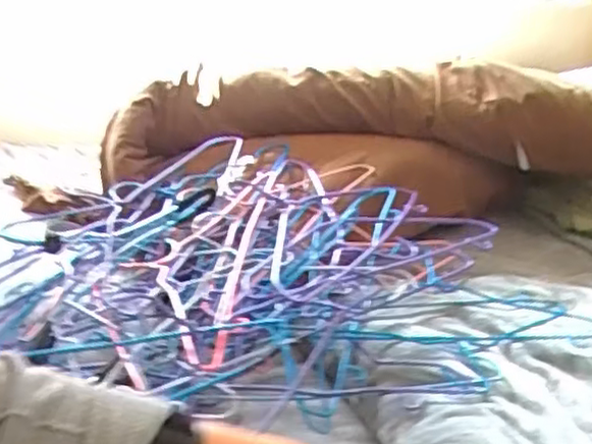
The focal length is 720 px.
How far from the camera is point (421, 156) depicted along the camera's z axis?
3.685ft

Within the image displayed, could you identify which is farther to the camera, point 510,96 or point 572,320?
point 510,96

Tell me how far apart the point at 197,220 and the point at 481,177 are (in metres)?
0.445

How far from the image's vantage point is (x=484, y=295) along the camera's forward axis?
99.5 cm

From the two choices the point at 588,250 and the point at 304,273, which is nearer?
the point at 304,273

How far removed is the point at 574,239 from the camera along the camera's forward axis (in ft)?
3.979

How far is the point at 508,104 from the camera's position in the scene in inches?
45.39

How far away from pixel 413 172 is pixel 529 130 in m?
0.218

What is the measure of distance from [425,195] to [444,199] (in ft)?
0.110

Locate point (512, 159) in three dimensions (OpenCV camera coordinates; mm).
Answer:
(353, -102, 1173)

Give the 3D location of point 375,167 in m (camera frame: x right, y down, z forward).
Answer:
(0.124, -0.085, 1.132)

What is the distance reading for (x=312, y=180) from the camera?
1.102 meters

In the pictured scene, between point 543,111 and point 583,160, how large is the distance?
0.127 m

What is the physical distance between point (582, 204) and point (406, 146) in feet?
1.058

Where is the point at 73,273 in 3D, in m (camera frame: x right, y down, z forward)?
(-0.302, 0.070, 0.997)

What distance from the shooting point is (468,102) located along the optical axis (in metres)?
1.173

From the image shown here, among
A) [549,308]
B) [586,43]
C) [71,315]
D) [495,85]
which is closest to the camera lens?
[71,315]

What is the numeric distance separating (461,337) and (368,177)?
0.332 metres

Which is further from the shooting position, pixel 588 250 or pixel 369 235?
pixel 588 250

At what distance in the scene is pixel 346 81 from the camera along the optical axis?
45.88 inches

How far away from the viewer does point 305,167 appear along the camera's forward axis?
1.130m

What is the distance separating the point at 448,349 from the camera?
33.70 inches

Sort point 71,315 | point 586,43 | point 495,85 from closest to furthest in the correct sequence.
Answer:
point 71,315, point 495,85, point 586,43
